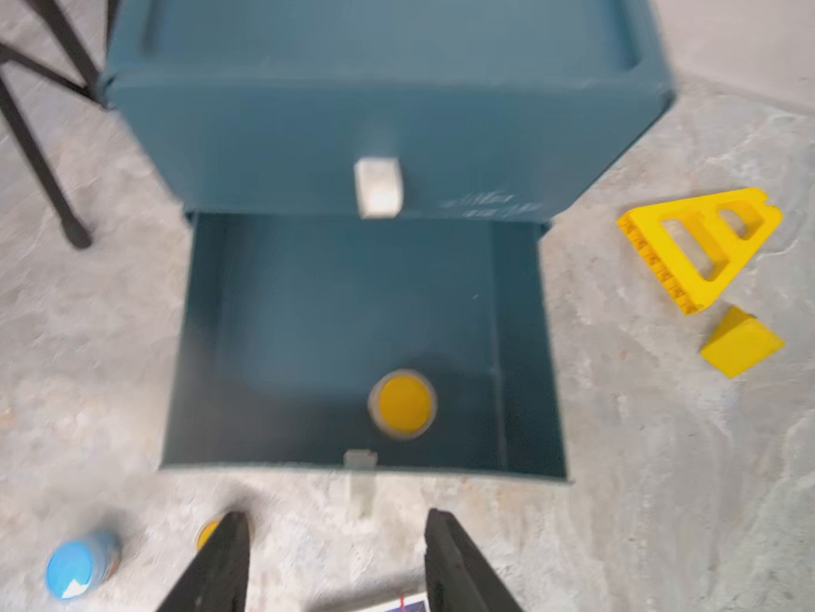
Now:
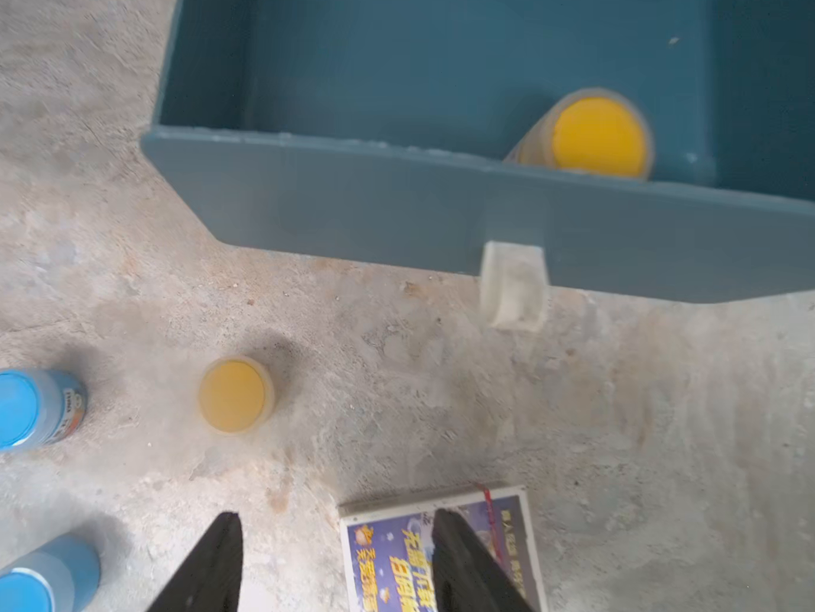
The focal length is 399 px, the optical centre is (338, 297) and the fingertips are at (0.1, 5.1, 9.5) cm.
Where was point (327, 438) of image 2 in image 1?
[290, 564]
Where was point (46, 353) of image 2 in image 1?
[92, 517]
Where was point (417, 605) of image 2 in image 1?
out of view
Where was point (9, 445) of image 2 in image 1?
[72, 595]
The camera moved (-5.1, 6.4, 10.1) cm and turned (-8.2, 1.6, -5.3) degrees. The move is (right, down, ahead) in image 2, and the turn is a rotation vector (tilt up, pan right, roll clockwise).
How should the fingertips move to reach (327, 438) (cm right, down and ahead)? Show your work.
Same point in image 1: (290, 564)
Lens distortion: small
Without the rotation = (290, 564) rotated by (8.2, -1.6, 5.3) degrees = (263, 484)
Parallax in x = 263 - 327 = -64 px
Pixels from centre = 263 - 338 = -75 px
Depth = (focal length * move right - pixels from centre * move ahead) / parallax = (399 * (-5.1) - (-75) * 10.1) / (-64) = (-2034.9 - (-757.5)) / (-64) = -1277.4 / (-64) = 20.0 cm
Right of the camera ≈ -0.5 cm
Down from the camera ≈ 6.6 cm
From the fingertips = (right, down, depth) - fingertips = (-0.5, 6.6, 20.0) - (0.1, 5.1, 9.5) = (-0.6, 1.5, 10.5) cm
Would the fingertips close on that exact spot? no
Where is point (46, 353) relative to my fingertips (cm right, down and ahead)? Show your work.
Same point in image 1: (92, 517)
Lens distortion: small, but non-square pixels can throw off triangulation
Depth ≈ 20.4 cm
Right of the camera ≈ -14.9 cm
Down from the camera ≈ 2.6 cm
From the fingertips = (right, down, depth) - fingertips = (-14.9, 2.6, 20.4) - (0.1, 5.1, 9.5) = (-15.0, -2.5, 10.9) cm
Would the fingertips close on that exact spot? no
